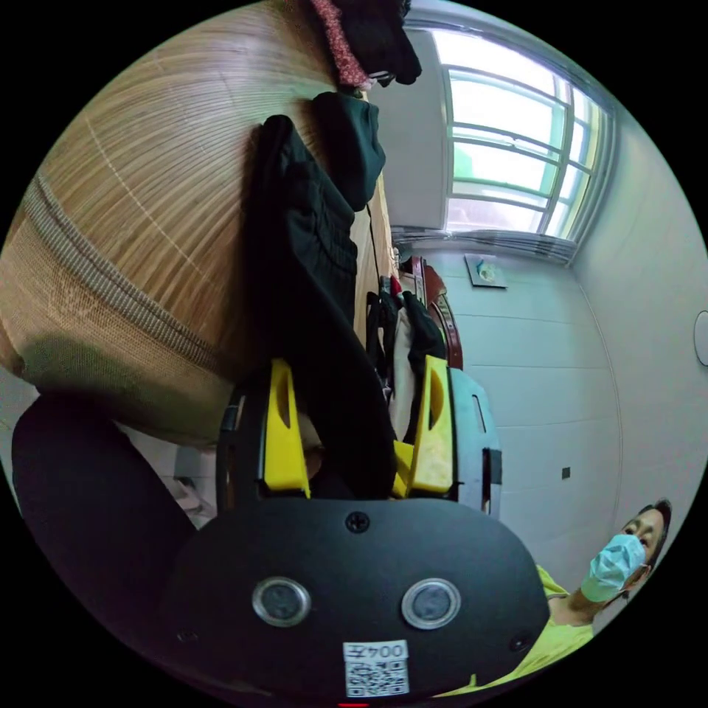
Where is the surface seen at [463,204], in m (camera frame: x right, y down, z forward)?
(1.723, -2.497, 2.507)

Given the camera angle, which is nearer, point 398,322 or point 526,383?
point 398,322

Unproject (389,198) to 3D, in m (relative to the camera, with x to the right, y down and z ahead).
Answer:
(0.519, -2.483, 2.604)

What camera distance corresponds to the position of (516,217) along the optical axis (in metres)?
2.347

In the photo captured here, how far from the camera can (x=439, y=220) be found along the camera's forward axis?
2864 mm

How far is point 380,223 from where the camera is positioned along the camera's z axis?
142.8 cm

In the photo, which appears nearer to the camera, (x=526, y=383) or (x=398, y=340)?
(x=398, y=340)

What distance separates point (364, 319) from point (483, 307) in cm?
281.1

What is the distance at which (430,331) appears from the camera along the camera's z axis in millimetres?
1295

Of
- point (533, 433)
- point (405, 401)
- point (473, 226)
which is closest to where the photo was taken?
point (405, 401)

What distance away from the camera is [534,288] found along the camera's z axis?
268.8cm

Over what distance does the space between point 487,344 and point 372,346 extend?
245.5 cm

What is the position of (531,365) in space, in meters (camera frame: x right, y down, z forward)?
(2.583, 0.067, 2.415)

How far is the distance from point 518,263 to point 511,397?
8.135ft

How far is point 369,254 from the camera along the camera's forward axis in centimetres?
102.6

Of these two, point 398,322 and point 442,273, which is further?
point 442,273

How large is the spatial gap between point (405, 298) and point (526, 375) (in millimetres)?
2449

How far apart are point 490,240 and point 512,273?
2.325ft

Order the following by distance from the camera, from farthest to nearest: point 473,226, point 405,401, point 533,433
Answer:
point 473,226 > point 533,433 > point 405,401

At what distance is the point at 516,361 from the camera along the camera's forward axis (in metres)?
2.498

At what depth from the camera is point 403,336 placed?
1272 mm

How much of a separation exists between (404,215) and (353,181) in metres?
3.208

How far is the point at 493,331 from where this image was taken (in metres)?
2.714
